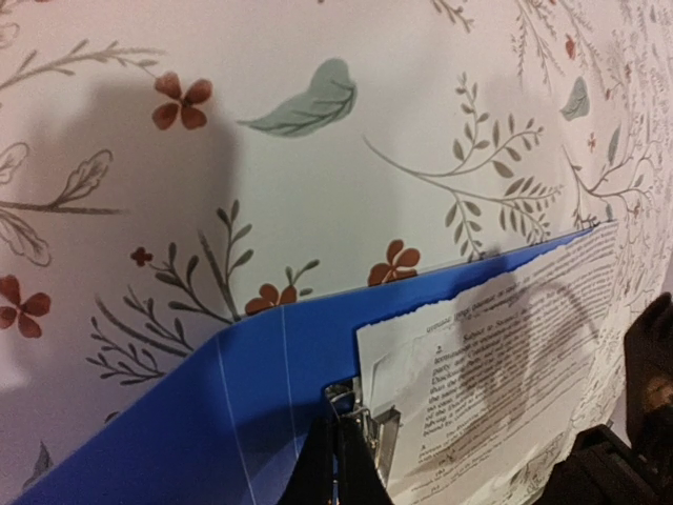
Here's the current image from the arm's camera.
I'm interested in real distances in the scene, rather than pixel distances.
the point at (x=108, y=456) distance from the point at (x=286, y=121) - 9.4 cm.
depth of the point at (x=368, y=371) - 9.8 cm.
camera proximity the point at (x=455, y=449) vs the point at (x=108, y=456) - The point at (x=108, y=456).
sensor-to-point at (x=477, y=99) distance - 9.7 cm.
viewer distance to the point at (x=90, y=448) - 6.7 cm.
